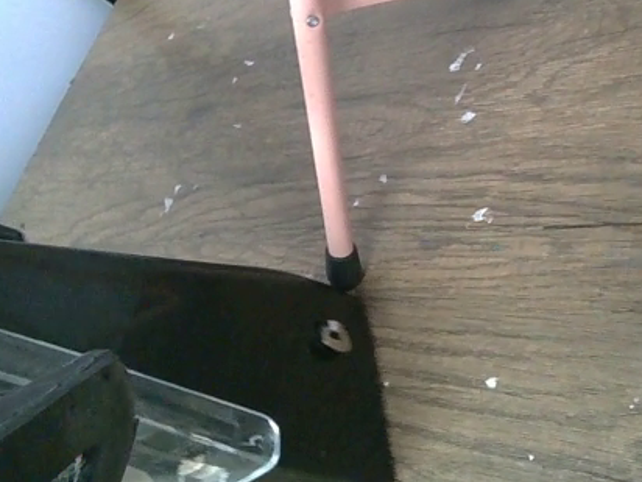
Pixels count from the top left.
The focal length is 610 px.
Please say distance from gripper finger tip until the silver screw at (x=334, y=334). Measure in cm.
Answer: 21 cm
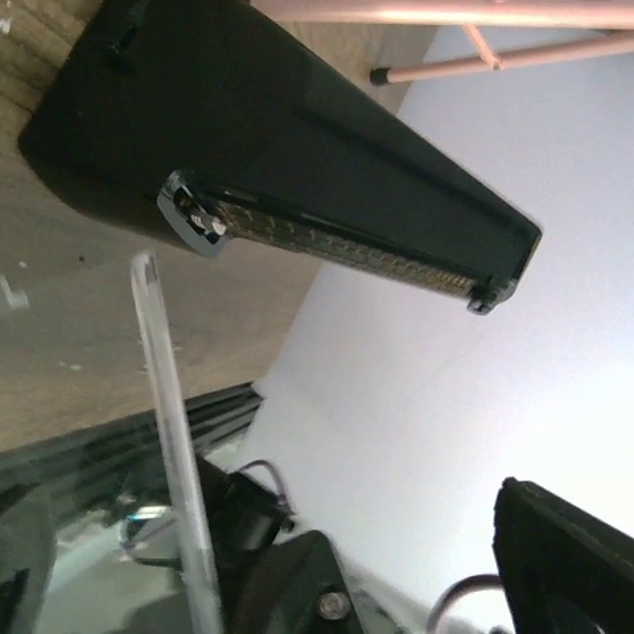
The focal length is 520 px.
Please say distance from gripper finger tip until the silver screw at (x=333, y=606). Measure in cm.
Answer: 8 cm
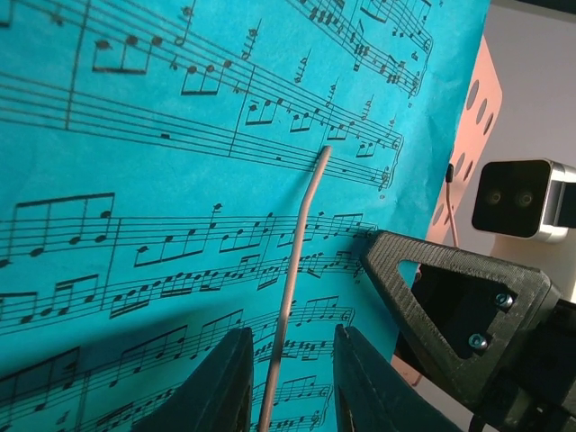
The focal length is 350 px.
Please say distance from gripper finger tip until the blue page. Measure in cm.
Answer: 6 cm
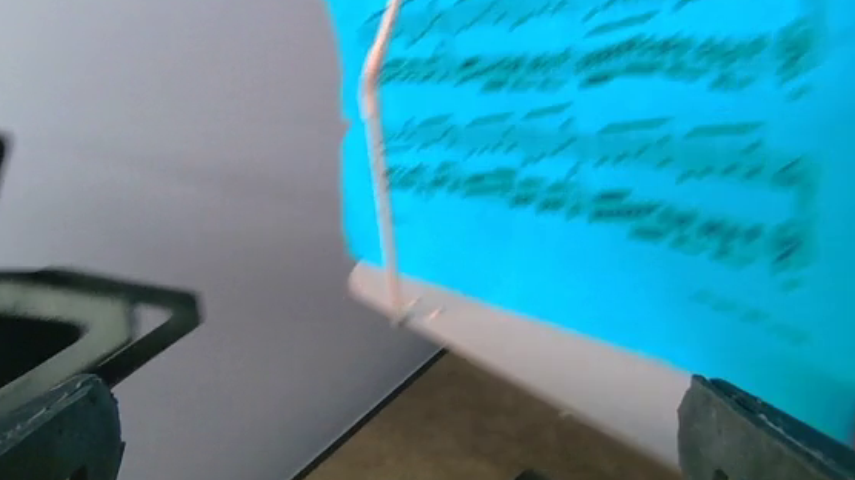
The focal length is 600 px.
Please say distance from gripper finger tip until the blue page. Measure in cm.
Answer: 10 cm
